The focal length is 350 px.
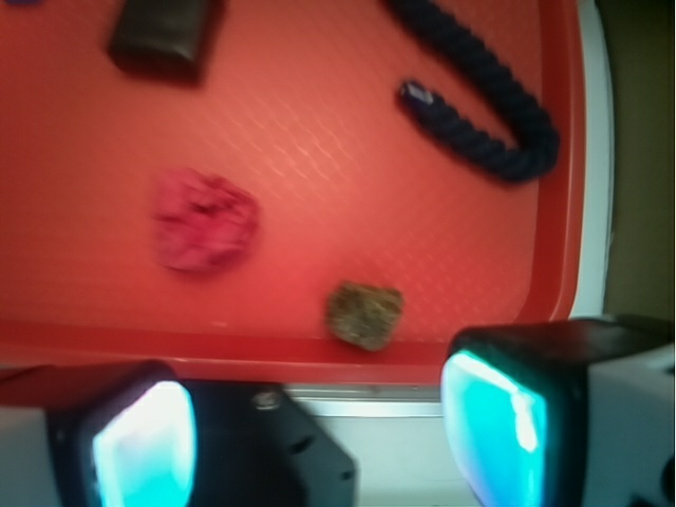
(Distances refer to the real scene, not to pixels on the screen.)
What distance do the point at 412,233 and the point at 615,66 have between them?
18.1 centimetres

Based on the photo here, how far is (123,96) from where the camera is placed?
0.167 m

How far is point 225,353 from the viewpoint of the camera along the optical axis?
16.6cm

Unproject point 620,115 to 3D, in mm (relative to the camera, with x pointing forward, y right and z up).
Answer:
(200, 189, 90)

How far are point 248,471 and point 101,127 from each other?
0.184 m

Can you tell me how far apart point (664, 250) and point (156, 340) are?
0.277 meters

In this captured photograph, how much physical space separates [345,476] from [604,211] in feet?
0.721

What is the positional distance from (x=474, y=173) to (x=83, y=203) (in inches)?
8.02

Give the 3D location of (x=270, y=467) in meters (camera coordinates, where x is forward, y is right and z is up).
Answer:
(0.165, -0.024, -0.101)

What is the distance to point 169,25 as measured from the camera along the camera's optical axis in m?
0.148

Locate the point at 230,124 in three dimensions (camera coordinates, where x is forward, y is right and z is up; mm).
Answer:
(173, -45, 68)

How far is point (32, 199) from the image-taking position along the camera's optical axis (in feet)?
0.536

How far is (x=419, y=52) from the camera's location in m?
0.183

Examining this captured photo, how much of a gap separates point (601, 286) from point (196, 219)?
0.788 feet

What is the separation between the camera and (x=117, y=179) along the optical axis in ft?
0.551

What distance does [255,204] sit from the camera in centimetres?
15.6

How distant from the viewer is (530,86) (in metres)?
0.188

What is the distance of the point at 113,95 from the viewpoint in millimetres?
166
